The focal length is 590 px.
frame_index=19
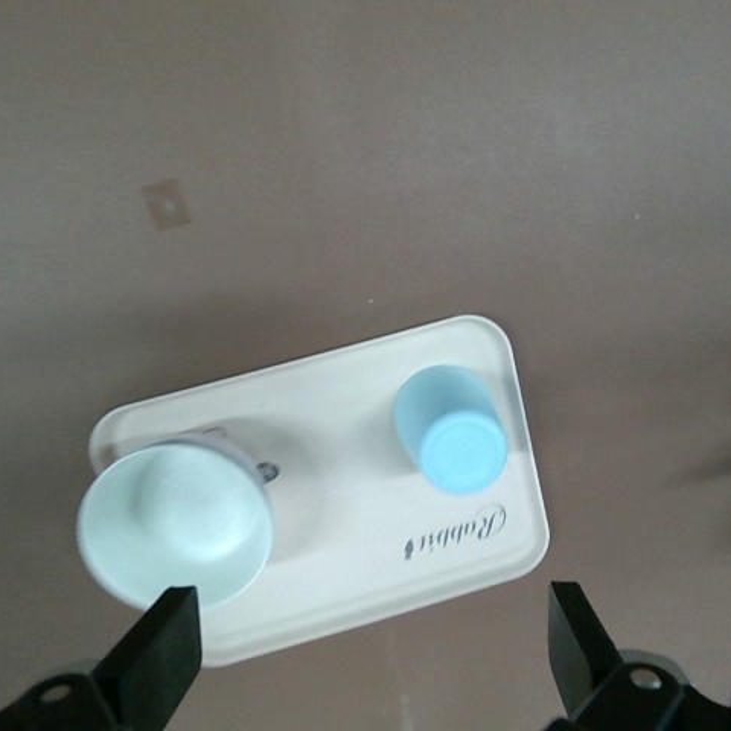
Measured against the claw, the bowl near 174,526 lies left.
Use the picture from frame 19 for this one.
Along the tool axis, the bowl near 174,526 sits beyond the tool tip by 250 mm.
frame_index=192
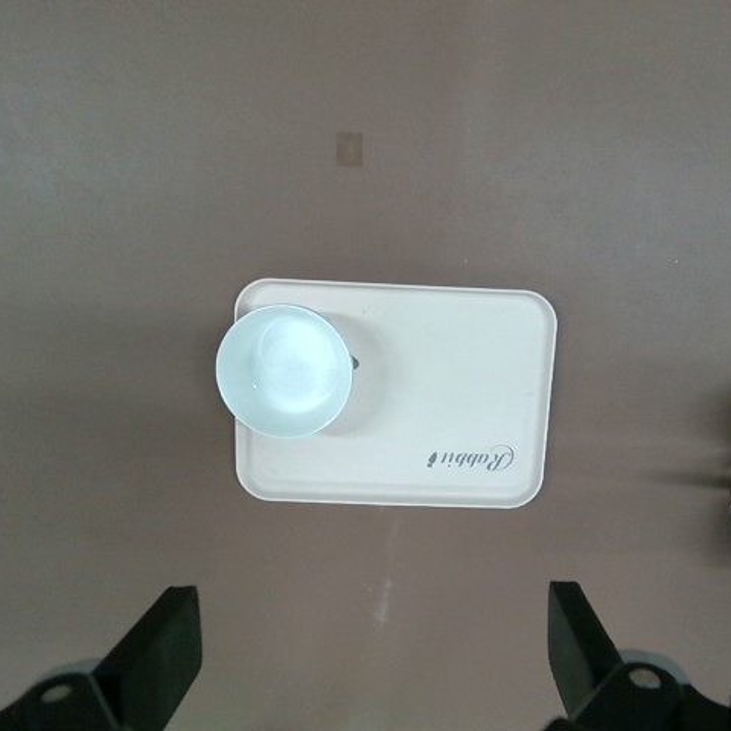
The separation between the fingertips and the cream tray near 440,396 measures 421 mm.
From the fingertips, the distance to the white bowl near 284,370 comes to 413 mm.
